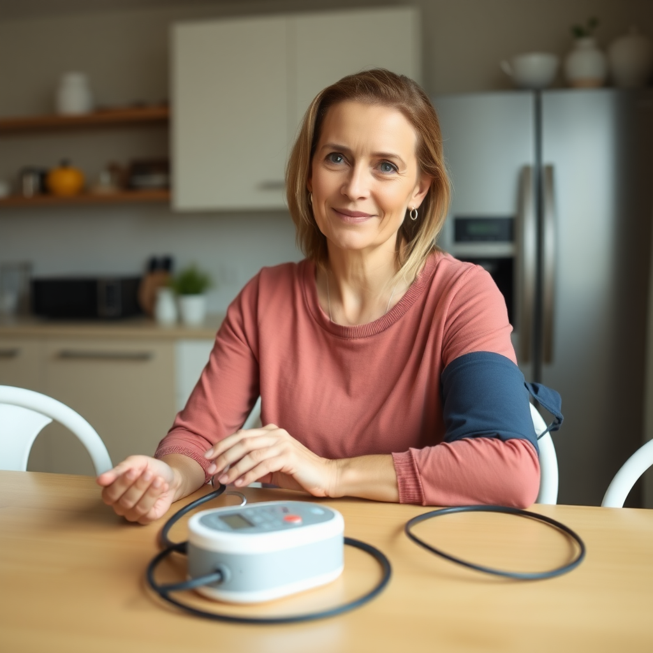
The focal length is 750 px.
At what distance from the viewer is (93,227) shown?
146 inches

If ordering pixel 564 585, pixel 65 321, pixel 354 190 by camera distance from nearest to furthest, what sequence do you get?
pixel 564 585, pixel 354 190, pixel 65 321

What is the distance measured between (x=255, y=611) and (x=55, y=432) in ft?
8.85

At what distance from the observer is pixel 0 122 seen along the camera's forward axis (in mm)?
3498

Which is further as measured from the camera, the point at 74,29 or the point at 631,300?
the point at 74,29

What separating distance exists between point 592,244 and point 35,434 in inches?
84.0

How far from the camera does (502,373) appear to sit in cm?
108

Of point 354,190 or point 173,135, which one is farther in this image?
point 173,135

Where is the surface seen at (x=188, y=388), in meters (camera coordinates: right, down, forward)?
(-0.56, 0.25, 3.00)

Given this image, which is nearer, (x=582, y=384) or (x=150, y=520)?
(x=150, y=520)

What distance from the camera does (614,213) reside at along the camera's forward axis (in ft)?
9.07

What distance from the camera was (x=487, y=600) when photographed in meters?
0.67

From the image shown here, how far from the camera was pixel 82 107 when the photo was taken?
3.44m

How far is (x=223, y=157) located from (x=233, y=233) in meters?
0.49

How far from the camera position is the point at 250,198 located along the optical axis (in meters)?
3.13

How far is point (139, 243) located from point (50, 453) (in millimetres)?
1098

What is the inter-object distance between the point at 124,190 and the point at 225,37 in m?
0.90

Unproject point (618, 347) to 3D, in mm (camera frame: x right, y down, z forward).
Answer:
(1099, 80, 2807)

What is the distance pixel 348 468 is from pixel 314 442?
0.31 meters

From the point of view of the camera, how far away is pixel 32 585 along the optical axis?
72cm

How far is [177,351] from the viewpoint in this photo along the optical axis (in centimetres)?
295

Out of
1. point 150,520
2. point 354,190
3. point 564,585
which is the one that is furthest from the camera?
point 354,190

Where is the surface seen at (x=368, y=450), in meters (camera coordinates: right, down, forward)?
(0.07, 0.21, 1.25)
